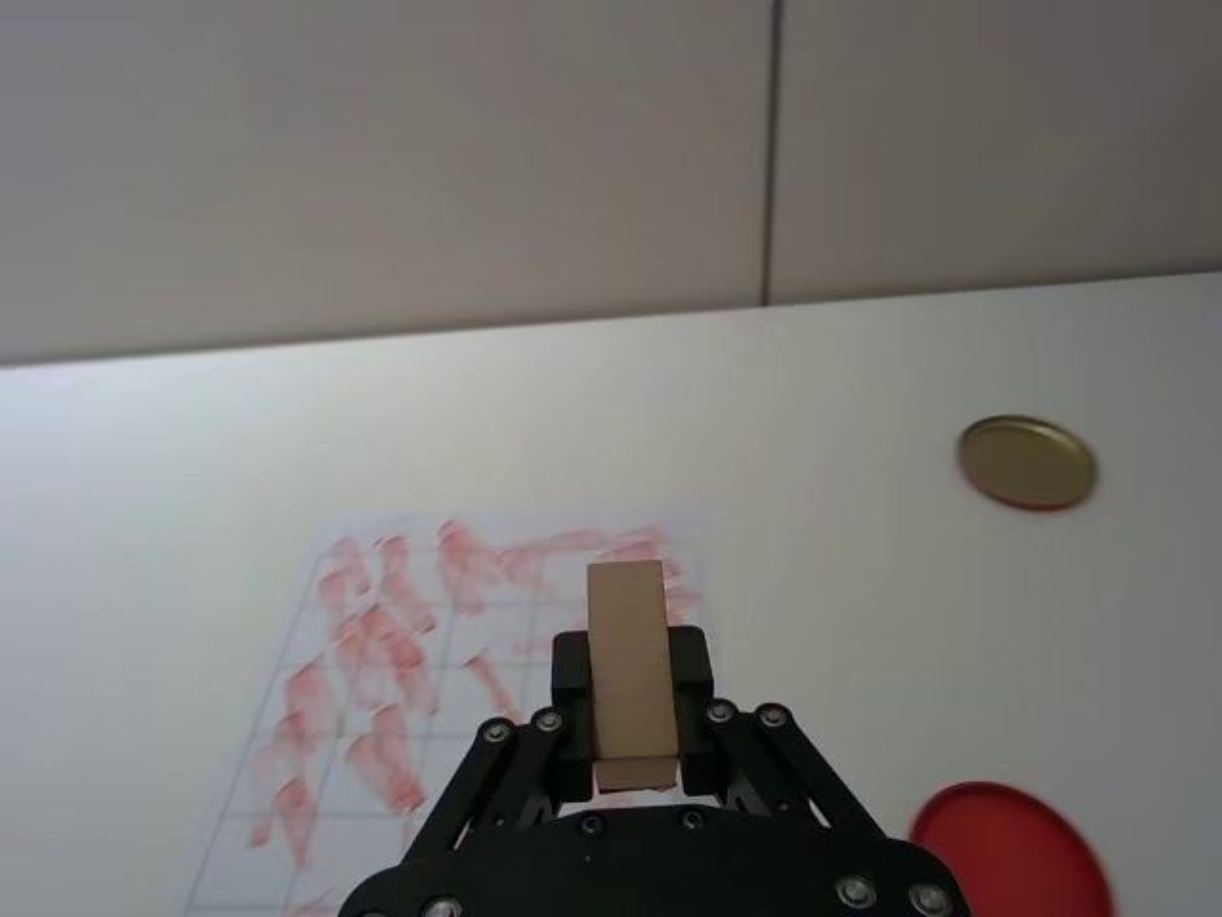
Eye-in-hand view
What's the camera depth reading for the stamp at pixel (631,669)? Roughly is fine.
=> 0.16 m
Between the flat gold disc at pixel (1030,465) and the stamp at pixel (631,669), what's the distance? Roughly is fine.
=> 0.31 m
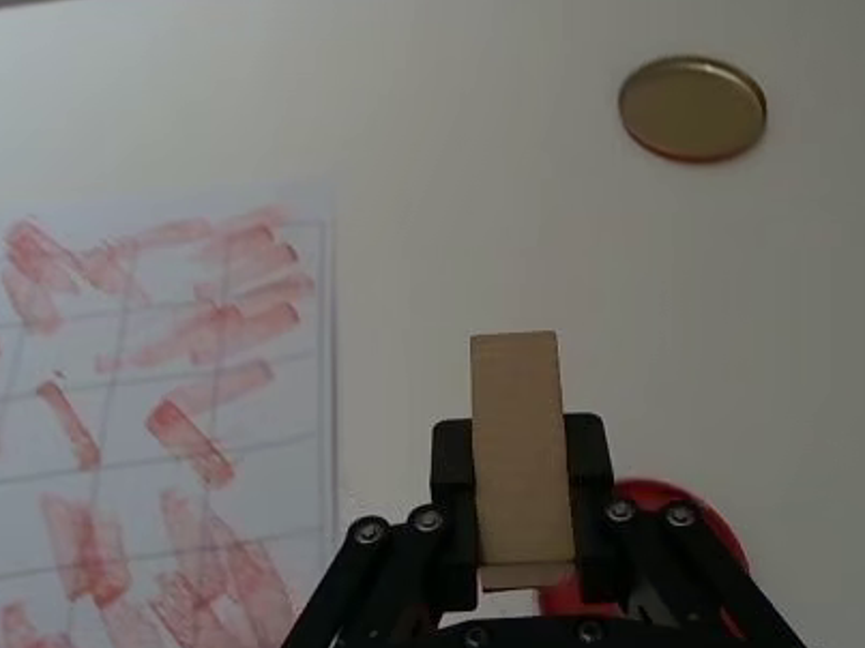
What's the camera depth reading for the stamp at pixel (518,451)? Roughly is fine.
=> 0.16 m
